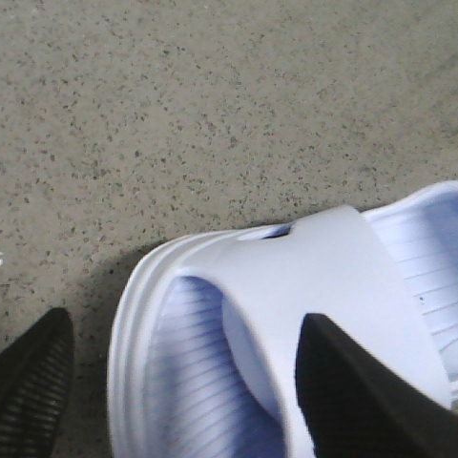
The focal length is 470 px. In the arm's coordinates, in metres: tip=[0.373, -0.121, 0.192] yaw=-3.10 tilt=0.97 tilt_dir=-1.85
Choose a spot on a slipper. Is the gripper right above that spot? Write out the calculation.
Slipper: at (216, 304)
Where the gripper would land: (123, 377)
Offset right in the image ≈ 0.032 m
Offset up in the image ≈ 0.029 m
Image right, in the arm's axes = (cos(yaw), sin(yaw)) = (cos(-3.10), sin(-3.10)) = (-0.999, -0.042)
Image up, in the arm's axes = (-sin(yaw), cos(yaw)) = (0.042, -0.999)
Move = offset right × image right + offset up × image up = 0.032 × (-0.999, -0.042) + 0.029 × (0.042, -0.999) = (-0.031, -0.030) m
New position = tip + move = (0.373, -0.121) + (-0.031, -0.030) = (0.342, -0.151) m
Length of the move = √((-0.031)² + (-0.030)²) = 0.043 m
Lined up (within 0.02 m)? 0.043 ≥ 0.02, so no
